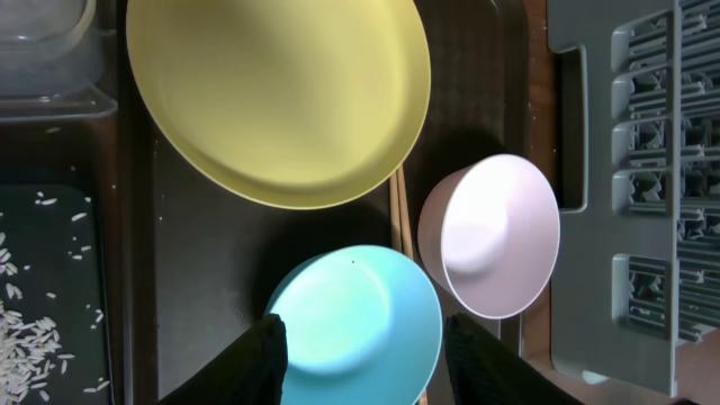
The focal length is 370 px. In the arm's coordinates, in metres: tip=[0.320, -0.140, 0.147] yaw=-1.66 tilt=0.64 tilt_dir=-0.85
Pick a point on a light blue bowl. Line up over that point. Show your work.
Light blue bowl: at (353, 302)
Where the gripper would land: (250, 253)
Offset right in the image ≈ 0.072 m
Offset up in the image ≈ -0.039 m
Image right, in the arm's axes = (cos(yaw), sin(yaw)) = (cos(-1.66), sin(-1.66)) = (-0.089, -0.996)
Image up, in the arm's axes = (-sin(yaw), cos(yaw)) = (0.996, -0.089)
Move = offset right × image right + offset up × image up = 0.072 × (-0.089, -0.996) + (-0.039) × (0.996, -0.089) = (-0.045, -0.068) m
Target = tip + move = (0.320, -0.140) + (-0.045, -0.068) = (0.275, -0.208) m
Length of the move = √((-0.045)² + (-0.068)²) = 0.082 m
Lined up already (within 0.02 m)? 0.082 ≥ 0.02, so no
